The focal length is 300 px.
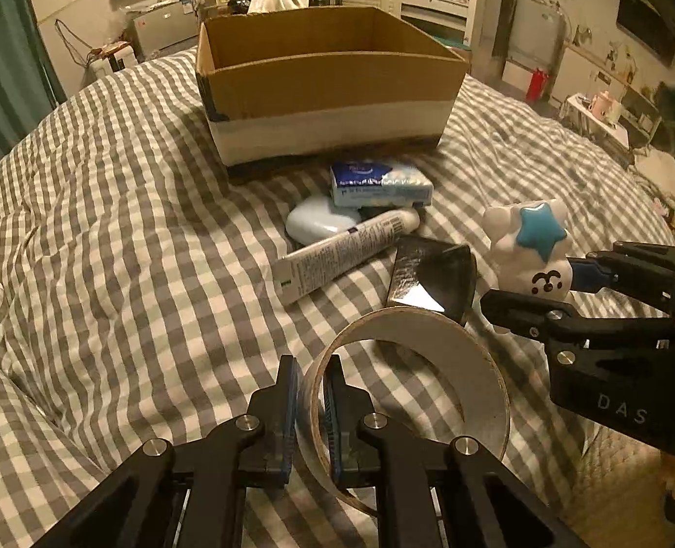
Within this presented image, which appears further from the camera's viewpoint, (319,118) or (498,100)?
(498,100)

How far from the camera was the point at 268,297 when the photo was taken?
0.175 metres

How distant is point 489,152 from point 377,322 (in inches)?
11.36

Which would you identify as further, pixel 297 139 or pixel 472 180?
pixel 472 180

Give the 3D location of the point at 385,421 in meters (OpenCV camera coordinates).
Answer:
(0.014, 0.040, 0.075)

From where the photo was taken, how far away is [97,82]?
31.4 centimetres

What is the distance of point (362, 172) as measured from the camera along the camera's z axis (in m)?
0.211

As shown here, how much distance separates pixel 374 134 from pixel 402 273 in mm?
136

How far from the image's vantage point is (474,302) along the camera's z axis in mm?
194

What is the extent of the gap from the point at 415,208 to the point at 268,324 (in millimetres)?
143

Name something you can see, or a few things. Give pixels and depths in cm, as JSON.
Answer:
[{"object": "tube", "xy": [343, 256], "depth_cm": 18.4}, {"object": "tape roll", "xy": [408, 393], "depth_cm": 15.7}, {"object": "open box", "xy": [329, 96], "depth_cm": 19.0}]

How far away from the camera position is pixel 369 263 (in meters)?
0.200

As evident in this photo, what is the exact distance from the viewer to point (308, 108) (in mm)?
194

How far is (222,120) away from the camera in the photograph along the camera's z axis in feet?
0.591

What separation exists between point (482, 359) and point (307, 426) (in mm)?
83

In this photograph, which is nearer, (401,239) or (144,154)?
(401,239)

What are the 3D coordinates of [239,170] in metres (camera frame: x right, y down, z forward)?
(-0.079, -0.086, 0.228)

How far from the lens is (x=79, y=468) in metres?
0.094
